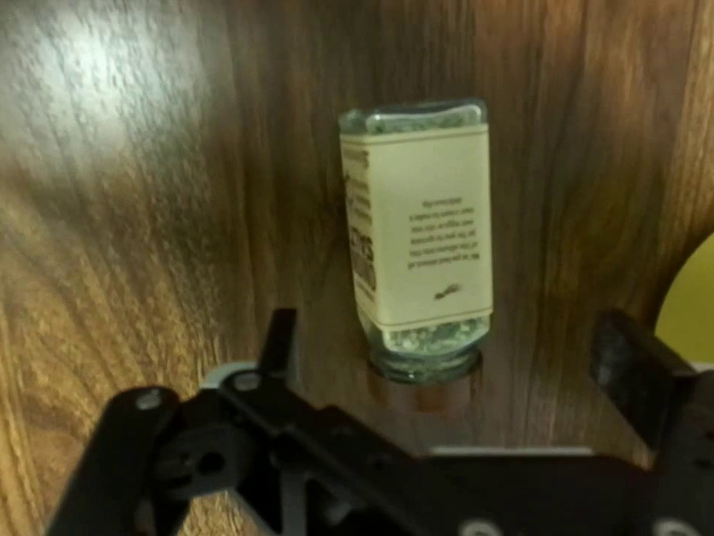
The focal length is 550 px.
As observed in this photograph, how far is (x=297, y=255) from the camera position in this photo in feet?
0.695

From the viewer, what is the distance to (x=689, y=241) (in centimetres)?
26.1

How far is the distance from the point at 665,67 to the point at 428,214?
0.139 meters

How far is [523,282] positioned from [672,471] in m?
0.163

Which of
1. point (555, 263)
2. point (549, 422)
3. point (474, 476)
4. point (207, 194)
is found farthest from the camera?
point (549, 422)

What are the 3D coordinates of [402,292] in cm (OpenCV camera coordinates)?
(1.5, 0.8, 18.1)

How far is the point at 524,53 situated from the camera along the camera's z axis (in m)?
0.216

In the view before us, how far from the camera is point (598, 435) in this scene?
275mm

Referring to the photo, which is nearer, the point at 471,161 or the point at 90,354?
the point at 471,161

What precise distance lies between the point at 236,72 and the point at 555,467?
15.9cm

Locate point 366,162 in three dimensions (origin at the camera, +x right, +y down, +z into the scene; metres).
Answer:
(0.003, -0.033, 0.170)

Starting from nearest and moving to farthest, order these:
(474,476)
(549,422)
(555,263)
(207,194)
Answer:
(474,476) < (207,194) < (555,263) < (549,422)

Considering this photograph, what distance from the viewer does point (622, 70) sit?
0.229 metres

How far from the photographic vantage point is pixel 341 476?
0.270ft

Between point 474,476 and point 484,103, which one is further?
point 484,103

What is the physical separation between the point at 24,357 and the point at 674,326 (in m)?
0.266

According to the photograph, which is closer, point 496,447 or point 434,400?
point 434,400

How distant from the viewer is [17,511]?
20.6cm

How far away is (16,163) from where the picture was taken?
17.8 centimetres

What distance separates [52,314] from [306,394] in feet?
0.332

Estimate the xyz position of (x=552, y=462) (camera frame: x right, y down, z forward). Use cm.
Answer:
(3.4, 3.3, 9.5)

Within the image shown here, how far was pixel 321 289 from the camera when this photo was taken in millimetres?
218

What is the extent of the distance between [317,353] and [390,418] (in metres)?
0.047
